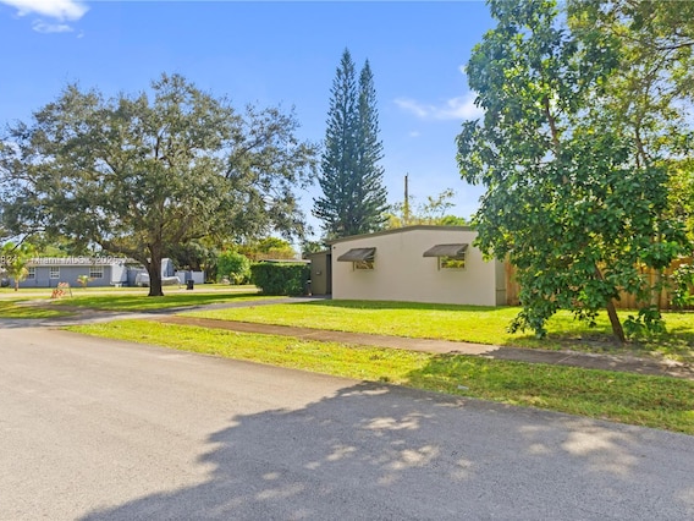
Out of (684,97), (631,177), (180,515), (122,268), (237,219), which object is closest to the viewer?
(180,515)

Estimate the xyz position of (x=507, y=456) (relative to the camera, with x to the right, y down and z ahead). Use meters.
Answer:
(1.14, 1.40, 3.21)

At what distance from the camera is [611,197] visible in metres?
6.58

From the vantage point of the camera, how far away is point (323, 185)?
34.7 metres

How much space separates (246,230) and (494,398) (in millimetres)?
17262

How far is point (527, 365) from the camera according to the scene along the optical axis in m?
6.16

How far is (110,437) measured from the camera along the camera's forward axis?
3724mm

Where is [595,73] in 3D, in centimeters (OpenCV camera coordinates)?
(400, -299, 722)

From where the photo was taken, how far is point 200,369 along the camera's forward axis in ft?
20.7

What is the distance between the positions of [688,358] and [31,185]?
2254 centimetres

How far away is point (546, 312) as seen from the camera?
7195 millimetres

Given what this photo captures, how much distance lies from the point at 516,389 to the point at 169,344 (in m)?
6.39

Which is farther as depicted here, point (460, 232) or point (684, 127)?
point (460, 232)

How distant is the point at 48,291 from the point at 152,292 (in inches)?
586

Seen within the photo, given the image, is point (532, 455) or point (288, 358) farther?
point (288, 358)

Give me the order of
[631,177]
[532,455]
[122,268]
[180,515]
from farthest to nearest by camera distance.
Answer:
[122,268]
[631,177]
[532,455]
[180,515]

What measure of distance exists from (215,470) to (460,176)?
6330mm

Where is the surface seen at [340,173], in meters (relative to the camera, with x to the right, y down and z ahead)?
(-0.50, -6.55, 33.98)

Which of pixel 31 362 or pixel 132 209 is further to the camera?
pixel 132 209

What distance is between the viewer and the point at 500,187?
7194 millimetres

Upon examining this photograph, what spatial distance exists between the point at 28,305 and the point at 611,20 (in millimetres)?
22533

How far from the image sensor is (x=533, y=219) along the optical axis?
693 cm

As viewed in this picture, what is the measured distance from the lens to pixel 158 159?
19959mm
